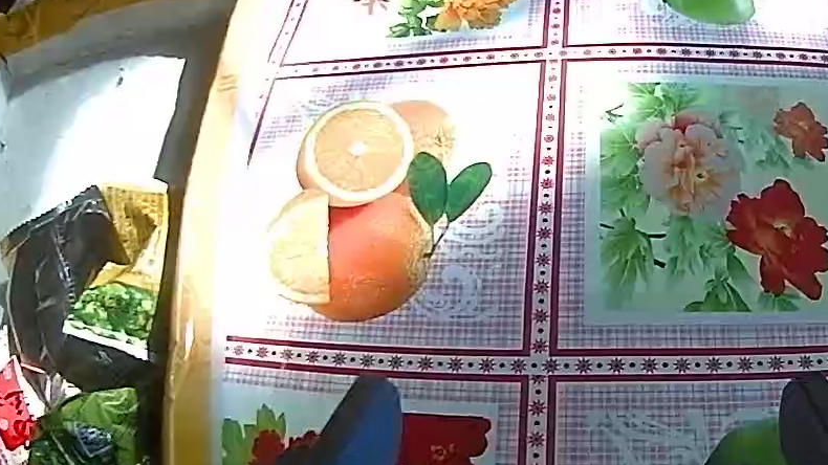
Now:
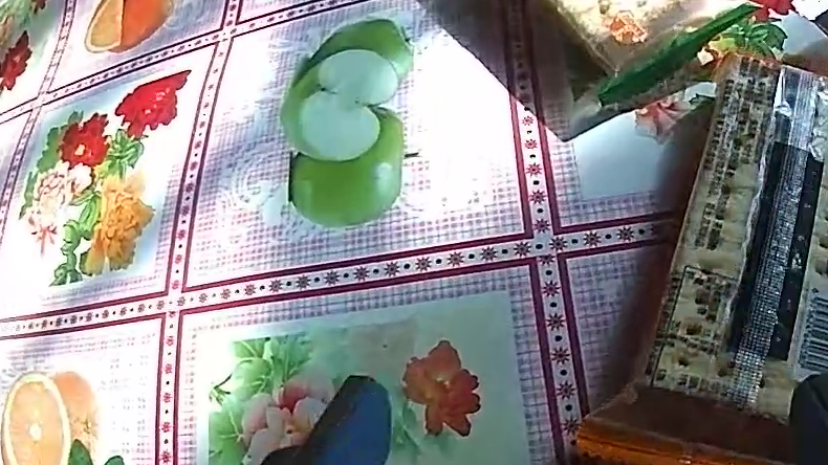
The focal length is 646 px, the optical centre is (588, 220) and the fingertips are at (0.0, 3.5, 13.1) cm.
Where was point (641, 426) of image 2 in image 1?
out of view
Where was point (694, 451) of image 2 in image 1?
out of view
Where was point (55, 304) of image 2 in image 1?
[395, 50]
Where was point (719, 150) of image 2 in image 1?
out of view
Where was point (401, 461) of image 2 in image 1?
[776, 173]
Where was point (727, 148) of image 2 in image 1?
out of view
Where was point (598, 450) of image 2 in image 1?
out of view
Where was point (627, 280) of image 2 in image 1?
out of view
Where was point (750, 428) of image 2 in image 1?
out of view
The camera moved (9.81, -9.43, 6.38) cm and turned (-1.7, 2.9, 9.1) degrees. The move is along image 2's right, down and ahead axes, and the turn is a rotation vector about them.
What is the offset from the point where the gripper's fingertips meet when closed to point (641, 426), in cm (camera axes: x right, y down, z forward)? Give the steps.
Same point in image 1: out of view, so can't triangulate
Estimated depth ≈ 14.5 cm
Right of the camera ≈ 1.2 cm
Down from the camera ≈ 4.8 cm
Offset = (right, down, depth) − fingertips = (1.2, 4.8, 14.5) − (0.0, 3.5, 13.1) = (1.2, 1.3, 1.4) cm
Between the fingers? maybe
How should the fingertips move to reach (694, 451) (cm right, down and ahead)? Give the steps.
Same point in image 1: out of view, so can't triangulate
Estimated depth ≈ 14.2 cm
Right of the camera ≈ 2.5 cm
Down from the camera ≈ 5.4 cm
Offset = (right, down, depth) − fingertips = (2.5, 5.4, 14.2) − (0.0, 3.5, 13.1) = (2.5, 1.9, 1.1) cm
Between the fingers? no
